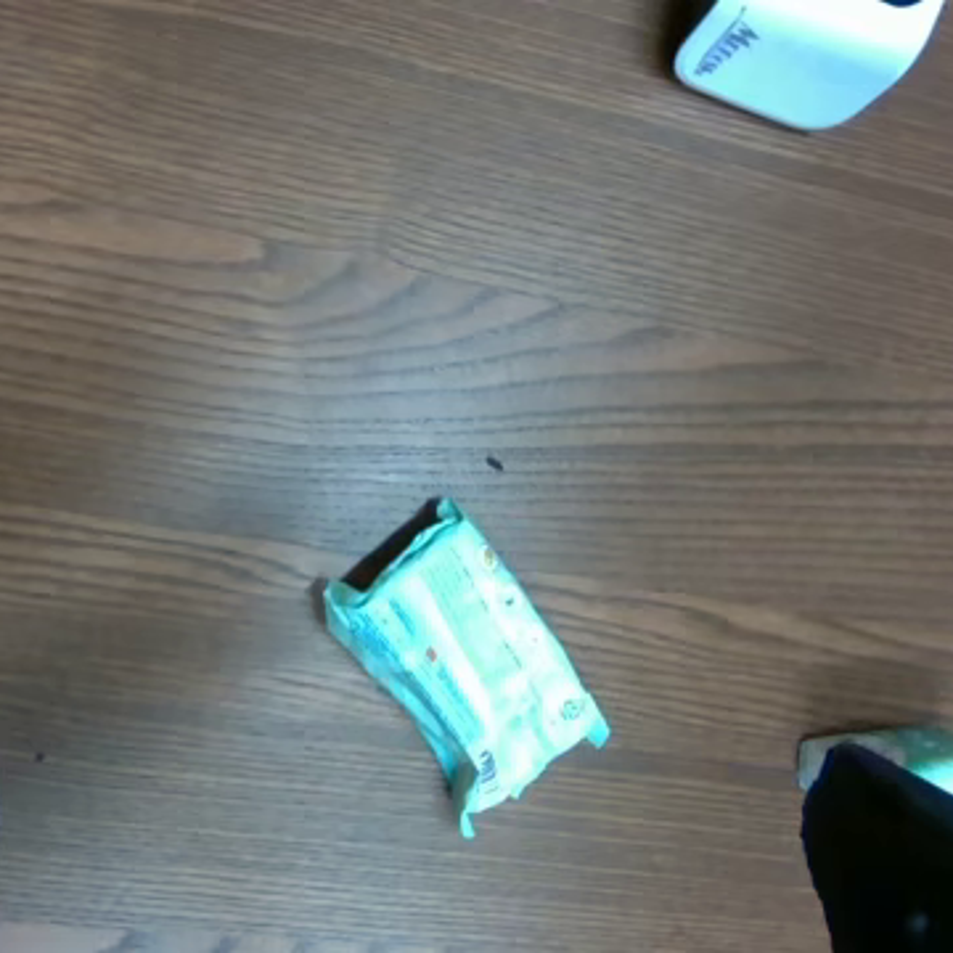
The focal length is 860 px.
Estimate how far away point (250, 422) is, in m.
0.353
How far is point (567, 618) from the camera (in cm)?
37.9
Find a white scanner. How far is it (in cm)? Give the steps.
Pixel: (798, 62)
Edge pixels: (676, 64), (909, 64)
Size in pixels = 909 − 676 = 233 px
Real size ≈ 9.3 cm
Distance from the camera = focal length × real size ÷ size in pixels = 860 × 9.3 ÷ 233 = 34.3 cm
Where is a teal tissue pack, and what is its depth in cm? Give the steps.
Pixel: (432, 618)
Edge pixels: (383, 544), (536, 776)
Size in pixels = √((536 − 383)² + (776 − 544)²) = 278 px
Real size ≈ 11.4 cm
Distance from the camera = focal length × real size ÷ size in pixels = 860 × 11.4 ÷ 278 = 35.3 cm
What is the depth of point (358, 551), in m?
0.361
